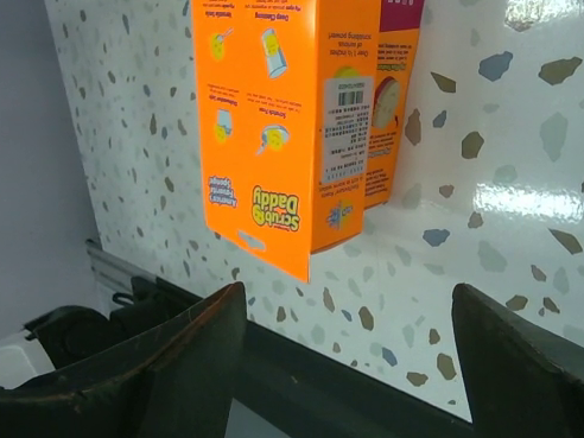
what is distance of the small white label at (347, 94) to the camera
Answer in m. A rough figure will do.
0.22 m.

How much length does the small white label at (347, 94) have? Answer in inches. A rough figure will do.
My estimate is 2 in.

